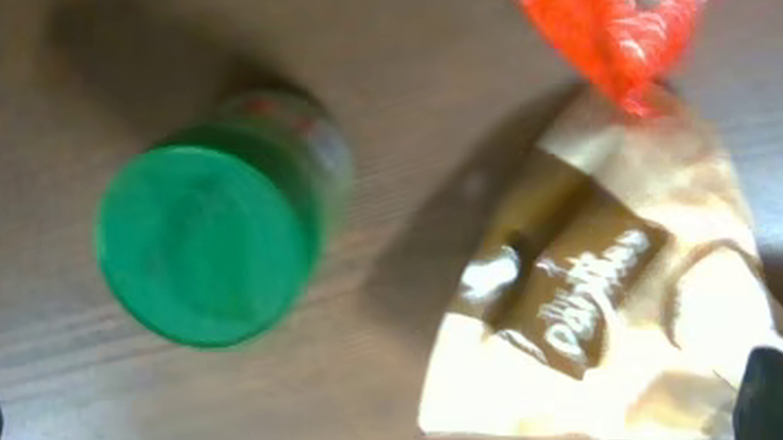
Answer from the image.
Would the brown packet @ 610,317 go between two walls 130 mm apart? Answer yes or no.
yes
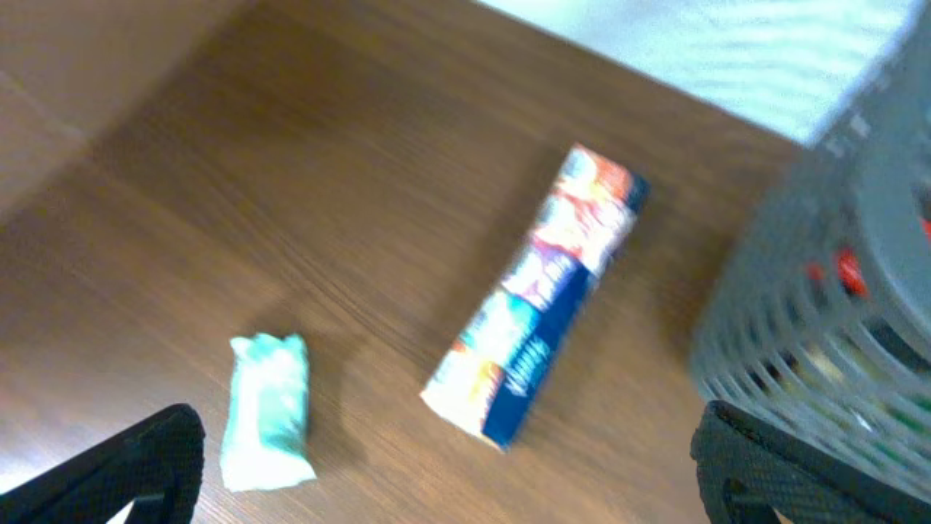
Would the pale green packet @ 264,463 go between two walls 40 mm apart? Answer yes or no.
no
